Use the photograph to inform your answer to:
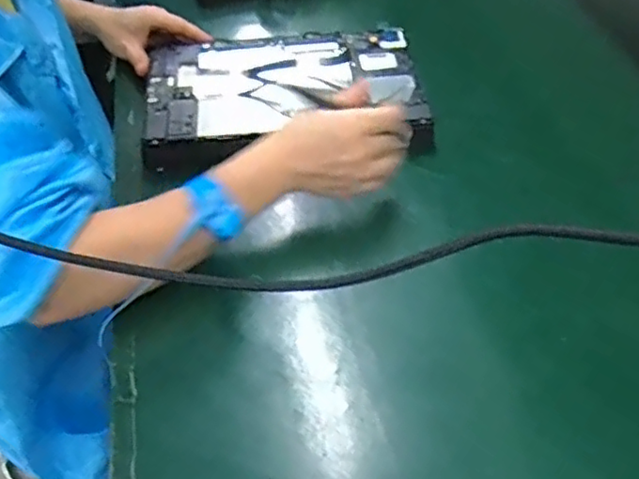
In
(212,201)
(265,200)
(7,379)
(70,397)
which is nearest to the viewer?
(212,201)

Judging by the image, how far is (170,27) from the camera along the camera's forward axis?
0.614 m

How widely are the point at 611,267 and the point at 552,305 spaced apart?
5.0 centimetres

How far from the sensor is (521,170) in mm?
557

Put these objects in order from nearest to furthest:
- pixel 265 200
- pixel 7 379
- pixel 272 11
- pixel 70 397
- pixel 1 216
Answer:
pixel 1 216
pixel 265 200
pixel 7 379
pixel 70 397
pixel 272 11

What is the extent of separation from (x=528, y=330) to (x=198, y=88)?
0.350 metres

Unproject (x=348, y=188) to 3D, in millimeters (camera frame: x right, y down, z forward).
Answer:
(21, -38, 468)

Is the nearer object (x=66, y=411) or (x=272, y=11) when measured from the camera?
(x=66, y=411)

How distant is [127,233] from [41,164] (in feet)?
0.211

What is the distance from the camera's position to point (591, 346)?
47.2cm

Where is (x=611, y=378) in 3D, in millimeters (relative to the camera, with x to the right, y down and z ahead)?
(212, 101, 465)

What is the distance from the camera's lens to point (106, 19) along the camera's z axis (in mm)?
645

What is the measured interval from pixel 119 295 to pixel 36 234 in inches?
2.68

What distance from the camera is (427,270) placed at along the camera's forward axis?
1.621 feet

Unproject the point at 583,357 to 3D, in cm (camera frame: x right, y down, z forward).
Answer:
(19.5, 8.7, 47.4)

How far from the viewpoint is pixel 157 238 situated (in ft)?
1.330

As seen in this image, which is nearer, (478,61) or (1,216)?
(1,216)

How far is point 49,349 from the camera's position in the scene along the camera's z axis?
1.893ft

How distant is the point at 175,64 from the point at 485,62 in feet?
1.026

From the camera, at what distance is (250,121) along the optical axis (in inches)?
21.64

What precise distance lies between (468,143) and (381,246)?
0.134 metres

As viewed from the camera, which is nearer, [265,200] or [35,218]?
[35,218]

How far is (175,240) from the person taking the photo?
0.405 m
